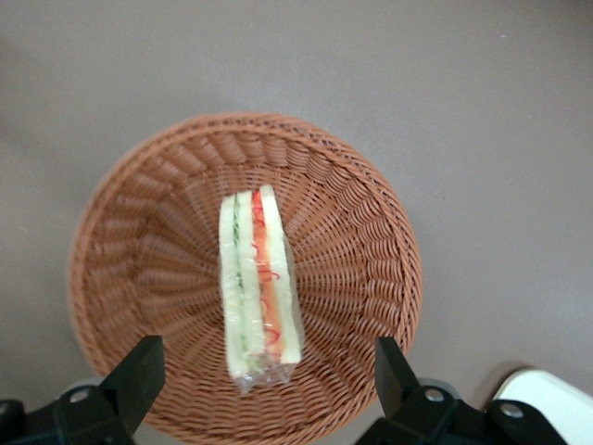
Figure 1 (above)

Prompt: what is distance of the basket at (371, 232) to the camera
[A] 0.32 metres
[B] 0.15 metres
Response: A

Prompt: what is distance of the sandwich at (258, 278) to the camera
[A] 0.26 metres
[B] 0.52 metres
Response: A

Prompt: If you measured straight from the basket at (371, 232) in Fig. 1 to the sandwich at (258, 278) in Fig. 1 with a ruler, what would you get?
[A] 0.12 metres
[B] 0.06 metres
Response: A

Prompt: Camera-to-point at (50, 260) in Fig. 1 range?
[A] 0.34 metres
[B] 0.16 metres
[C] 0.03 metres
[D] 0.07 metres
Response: A

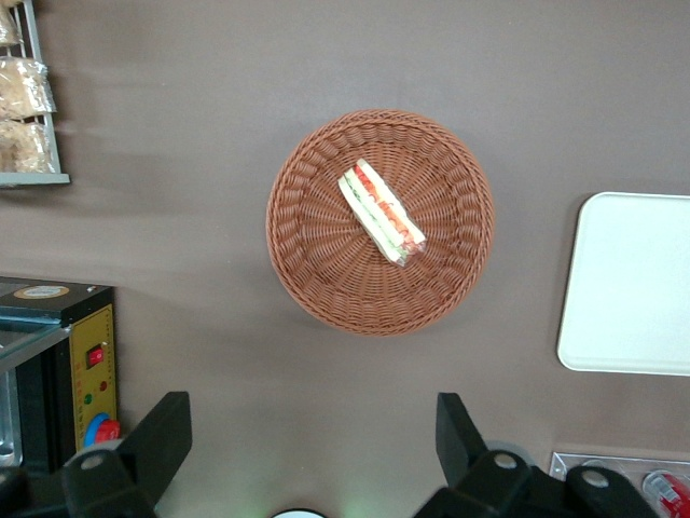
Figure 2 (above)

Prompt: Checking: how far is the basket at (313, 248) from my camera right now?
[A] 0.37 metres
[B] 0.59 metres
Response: B

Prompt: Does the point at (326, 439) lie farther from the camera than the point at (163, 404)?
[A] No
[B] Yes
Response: B

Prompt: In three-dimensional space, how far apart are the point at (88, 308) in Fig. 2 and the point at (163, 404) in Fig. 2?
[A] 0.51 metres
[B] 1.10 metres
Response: A

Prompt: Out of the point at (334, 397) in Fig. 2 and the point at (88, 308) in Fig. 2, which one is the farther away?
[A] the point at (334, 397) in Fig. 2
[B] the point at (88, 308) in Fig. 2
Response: A

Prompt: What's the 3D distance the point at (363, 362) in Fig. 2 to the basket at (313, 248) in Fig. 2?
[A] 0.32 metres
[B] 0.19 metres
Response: B

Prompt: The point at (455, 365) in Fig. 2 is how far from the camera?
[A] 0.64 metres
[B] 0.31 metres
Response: A

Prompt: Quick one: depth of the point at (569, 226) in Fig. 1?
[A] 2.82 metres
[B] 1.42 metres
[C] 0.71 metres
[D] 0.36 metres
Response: D

